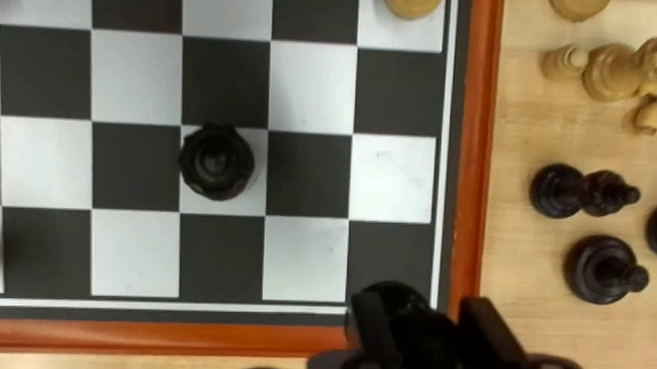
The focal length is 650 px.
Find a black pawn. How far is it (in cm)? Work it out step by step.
Position in the image: (605, 273)
Endpoints: (567, 284), (634, 255)
Size in the image = sqrt((634 - 567)^2 + (284 - 255)^2) = 73 px
Real size: about 3.6 cm
Depth = focal length * real size / size in the image = 650 * 3.6 / 73 = 32.1 cm
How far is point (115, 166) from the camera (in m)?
0.298
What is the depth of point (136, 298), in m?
0.309
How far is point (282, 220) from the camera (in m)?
0.310
